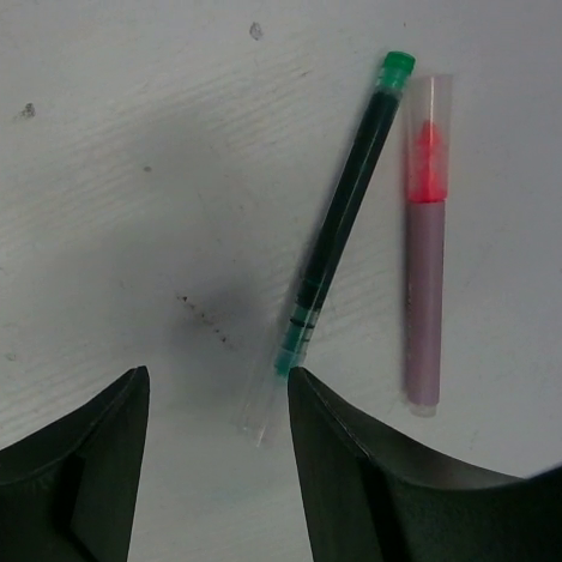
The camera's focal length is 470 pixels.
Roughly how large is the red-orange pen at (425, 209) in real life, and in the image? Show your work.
True size ≈ 12.3 cm
Edges: (418, 413), (430, 77)
Size in the image = √((430 − 418)² + (413 − 77)²) = 336 px
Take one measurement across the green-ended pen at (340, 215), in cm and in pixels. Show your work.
True size ≈ 14.1 cm
Edges: (256, 434), (404, 53)
Size in the image = √((404 − 256)² + (434 − 53)²) = 409 px
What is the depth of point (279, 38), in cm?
14.8
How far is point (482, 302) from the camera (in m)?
0.176
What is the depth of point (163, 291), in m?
0.166
